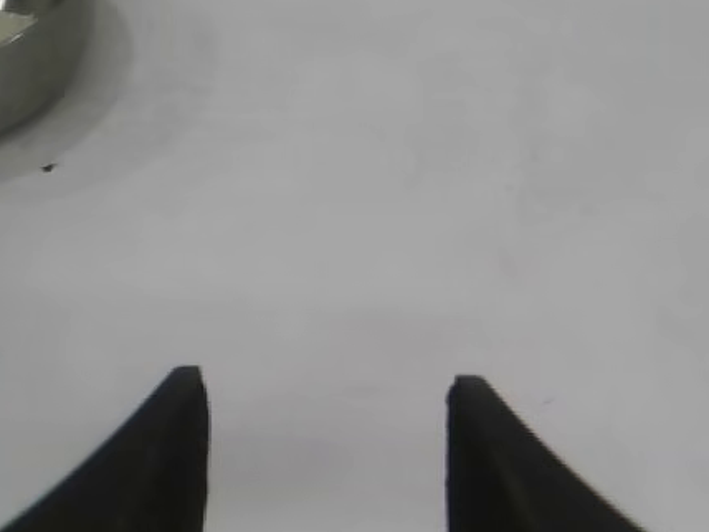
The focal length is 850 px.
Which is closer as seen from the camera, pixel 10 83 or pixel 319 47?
pixel 10 83

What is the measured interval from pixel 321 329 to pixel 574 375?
0.354 feet

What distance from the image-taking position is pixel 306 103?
0.451m

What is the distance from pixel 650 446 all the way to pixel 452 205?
13.9 cm

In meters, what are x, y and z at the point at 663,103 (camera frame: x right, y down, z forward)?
(0.165, -0.087, 0.454)

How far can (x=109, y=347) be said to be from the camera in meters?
0.364

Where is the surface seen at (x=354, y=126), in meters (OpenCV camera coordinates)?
(0.000, -0.073, 0.441)

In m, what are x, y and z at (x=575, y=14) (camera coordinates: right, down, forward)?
(0.131, -0.150, 0.499)

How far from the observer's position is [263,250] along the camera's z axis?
39.4 centimetres

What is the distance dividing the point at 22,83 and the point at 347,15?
0.193 meters

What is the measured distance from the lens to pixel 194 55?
0.474 metres

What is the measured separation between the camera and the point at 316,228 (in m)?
0.401

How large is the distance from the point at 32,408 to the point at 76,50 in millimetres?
187

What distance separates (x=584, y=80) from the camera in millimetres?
464

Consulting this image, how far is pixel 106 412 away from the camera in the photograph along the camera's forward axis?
34.8 centimetres

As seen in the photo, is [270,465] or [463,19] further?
[463,19]

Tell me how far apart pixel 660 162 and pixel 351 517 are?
235mm

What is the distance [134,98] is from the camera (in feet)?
1.487

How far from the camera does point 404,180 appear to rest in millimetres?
420

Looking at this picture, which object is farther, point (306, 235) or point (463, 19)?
point (463, 19)

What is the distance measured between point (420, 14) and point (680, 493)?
0.299 metres
